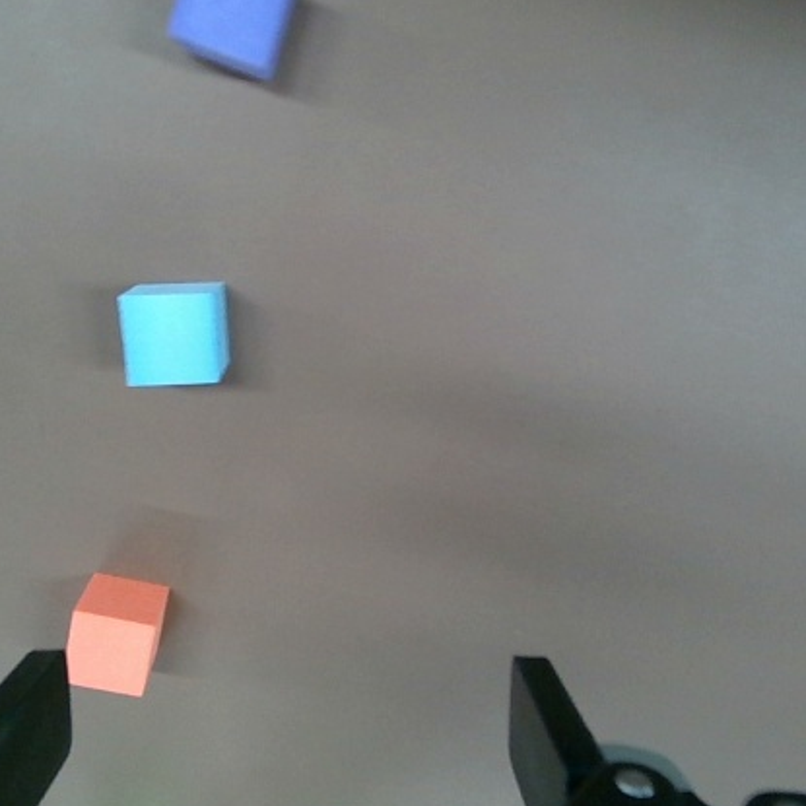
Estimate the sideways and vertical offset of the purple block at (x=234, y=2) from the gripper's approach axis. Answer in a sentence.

The alignment correction needed for the purple block at (x=234, y=2) in the gripper's frame is 0.052 m to the left and 0.259 m up.

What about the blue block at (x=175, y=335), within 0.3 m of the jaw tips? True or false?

false

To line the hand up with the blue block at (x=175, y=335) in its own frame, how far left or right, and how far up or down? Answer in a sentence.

The in-plane displacement from the gripper axis to the blue block at (x=175, y=335) amounts to 0.097 m to the left and 0.063 m up.

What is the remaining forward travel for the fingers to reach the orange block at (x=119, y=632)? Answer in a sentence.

Projected onto the approach axis, the distance from the fingertips to the orange block at (x=119, y=632) comes to 0.374 m.

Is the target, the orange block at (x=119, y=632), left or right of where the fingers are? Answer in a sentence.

Horizontally, the orange block at (x=119, y=632) is offset from the gripper to the left.

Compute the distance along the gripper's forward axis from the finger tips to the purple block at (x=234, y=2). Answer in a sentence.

Projected onto the approach axis, the distance from the fingertips to the purple block at (x=234, y=2) comes to 0.306 m.

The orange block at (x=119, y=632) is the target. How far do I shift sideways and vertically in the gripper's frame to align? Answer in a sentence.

The alignment correction needed for the orange block at (x=119, y=632) in the gripper's own frame is 0.153 m to the left and 0.156 m down.

